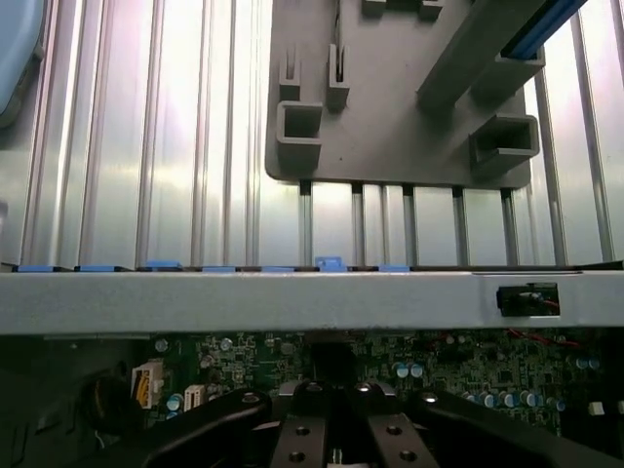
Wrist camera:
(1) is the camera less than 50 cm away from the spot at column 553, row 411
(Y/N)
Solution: Y
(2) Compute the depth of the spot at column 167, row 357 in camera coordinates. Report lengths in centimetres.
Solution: 24.6
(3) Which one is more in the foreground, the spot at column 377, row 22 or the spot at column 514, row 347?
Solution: spot at column 514, row 347
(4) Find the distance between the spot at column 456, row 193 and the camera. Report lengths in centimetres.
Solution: 30.2
